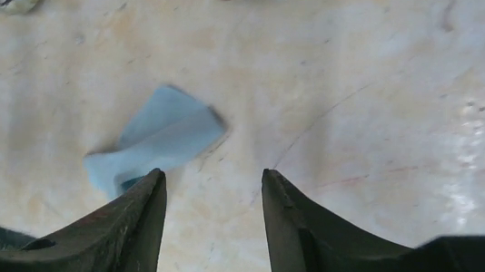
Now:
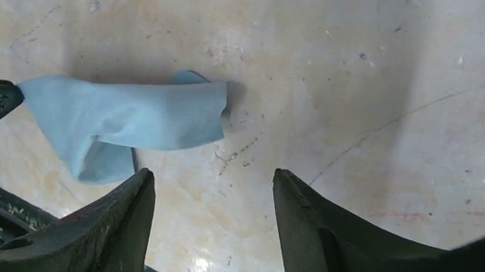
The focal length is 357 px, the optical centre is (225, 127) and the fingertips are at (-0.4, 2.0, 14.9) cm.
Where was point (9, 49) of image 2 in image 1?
out of view
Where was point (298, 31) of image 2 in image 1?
[254, 48]
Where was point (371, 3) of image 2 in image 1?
[305, 24]
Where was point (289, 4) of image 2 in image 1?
[245, 28]
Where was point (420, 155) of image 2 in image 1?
[353, 132]
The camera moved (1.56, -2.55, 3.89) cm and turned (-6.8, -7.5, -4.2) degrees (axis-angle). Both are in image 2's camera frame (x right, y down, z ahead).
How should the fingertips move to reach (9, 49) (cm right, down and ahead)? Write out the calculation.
Same point in image 1: out of view, so can't triangulate
Depth by eye ≈ 27.3 cm
Right of the camera ≈ -16.7 cm
Down from the camera ≈ -6.0 cm
Offset = (right, down, depth) - fingertips = (-16.7, -6.0, 27.3) - (-0.4, 2.0, 14.9) = (-16.3, -8.0, 12.4) cm
Would the fingertips close on that exact spot? no
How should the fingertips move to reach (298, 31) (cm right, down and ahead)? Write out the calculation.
Same point in image 1: (254, 48)
Lens distortion: small
With the camera's turn undone = (254, 48) rotated by (6.8, 7.5, 4.2) degrees = (311, 4)
Shift in y = 4 - 31 = -27 px
Pixels from centre = 4 - 127 = -123 px
Depth = (focal length × move down - pixels from centre × move ahead) / shift = (357 × (-2.55) - (-123) × 3.89) / (-27) = (-910.35 - (-478.47)) / (-27) = -431.88 / (-27) = 16.0 cm
Right of the camera = (x - centre x) × depth / focal length = (298 - 225) × 16.0 / 357 = 3.3 cm
Down from the camera = (y - centre y) × depth / focal length = (31 - 127) × 16.0 / 357 = -4.3 cm
Offset = (right, down, depth) - fingertips = (3.3, -4.3, 16.0) - (-0.4, 2.0, 14.9) = (3.7, -6.3, 1.1) cm
Would the fingertips close on that exact spot? no
